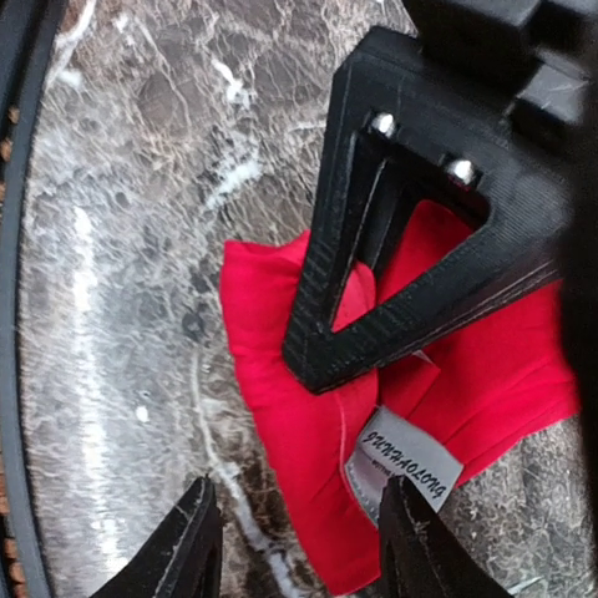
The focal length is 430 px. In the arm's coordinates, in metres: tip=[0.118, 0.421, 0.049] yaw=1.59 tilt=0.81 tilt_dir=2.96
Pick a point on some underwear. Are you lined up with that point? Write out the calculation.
Underwear: at (490, 385)
Where the gripper would land, going straight down: (294, 512)
Gap right in the picture ≈ 0.065 m
Gap up in the picture ≈ 0.034 m
Picture right, in the arm's axes = (cos(yaw), sin(yaw)) = (cos(1.59), sin(1.59)) = (-0.019, 1.000)
Picture up, in the arm's axes = (-sin(yaw), cos(yaw)) = (-1.000, -0.019)
Move = gap right × picture right + gap up × picture up = 0.065 × (-0.019, 1.000) + 0.034 × (-1.000, -0.019) = (-0.035, 0.064) m
Goal = tip + move = (0.118, 0.421) + (-0.035, 0.064) = (0.083, 0.485) m
Distance to move = √((-0.035)² + 0.064²) = 0.073 m
Lined up (within 0.02 m)? 0.073 ≥ 0.02, so no
